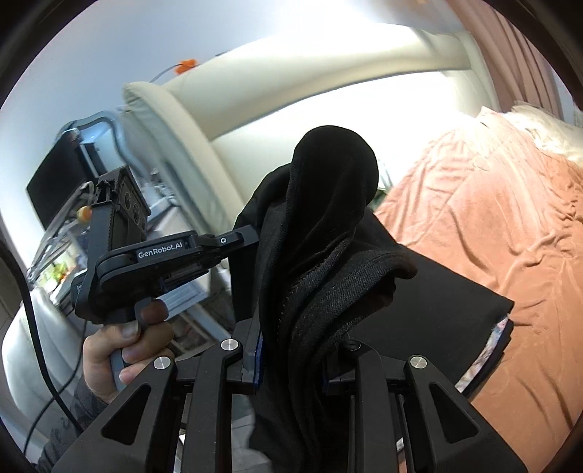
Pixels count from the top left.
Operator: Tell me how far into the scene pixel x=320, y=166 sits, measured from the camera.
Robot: about 3.3 inches
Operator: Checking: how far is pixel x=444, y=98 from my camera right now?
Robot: about 28.9 inches
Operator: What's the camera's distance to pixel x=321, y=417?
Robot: about 3.5 inches
